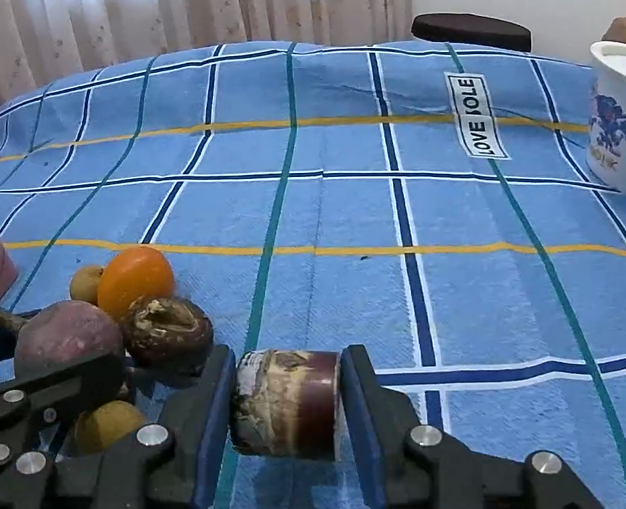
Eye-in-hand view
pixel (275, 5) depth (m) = 1.394
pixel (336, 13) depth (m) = 1.741
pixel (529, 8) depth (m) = 1.749
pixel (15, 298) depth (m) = 0.206
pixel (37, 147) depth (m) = 0.379
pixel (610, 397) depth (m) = 0.130
